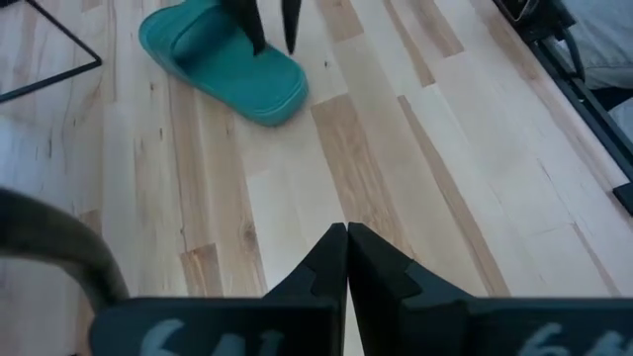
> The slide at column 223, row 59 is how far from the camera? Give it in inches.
Looks like 14.6 inches.
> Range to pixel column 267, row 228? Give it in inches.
I'd say 12.4 inches.
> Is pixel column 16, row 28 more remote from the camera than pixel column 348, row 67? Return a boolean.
true
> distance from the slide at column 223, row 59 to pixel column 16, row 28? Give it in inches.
Estimated: 17.8 inches.
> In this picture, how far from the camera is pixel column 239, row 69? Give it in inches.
Around 14.2 inches.
